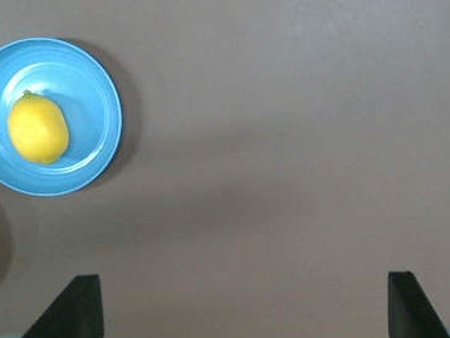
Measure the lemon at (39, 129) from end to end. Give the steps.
Actual size ≈ 7.3 cm
Edges: (8, 114), (67, 143)
Size in pixels = √((67 - 8)² + (143 - 114)²) = 66 px
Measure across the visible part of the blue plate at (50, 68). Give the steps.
Actual size ≈ 19.7 cm
Edges: (42, 38), (42, 195)
Size in pixels = 195 - 38 = 157 px
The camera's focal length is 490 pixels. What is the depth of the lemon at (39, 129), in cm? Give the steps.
Distance from the camera = focal length × actual size / size in pixels = 490 × 7.3 / 66 = 54.2 cm
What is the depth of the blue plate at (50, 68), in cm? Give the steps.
Distance from the camera = focal length × actual size / size in pixels = 490 × 19.7 / 157 = 61.5 cm
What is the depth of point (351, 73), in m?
0.617
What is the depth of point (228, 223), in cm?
63.4
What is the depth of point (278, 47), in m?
0.615
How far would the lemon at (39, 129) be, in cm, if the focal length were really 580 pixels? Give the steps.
Distance from the camera = focal length × actual size / size in pixels = 580 × 7.3 / 66 = 64.2 cm
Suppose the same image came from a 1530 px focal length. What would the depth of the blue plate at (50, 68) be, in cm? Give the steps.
Distance from the camera = focal length × actual size / size in pixels = 1530 × 19.7 / 157 = 192.0 cm
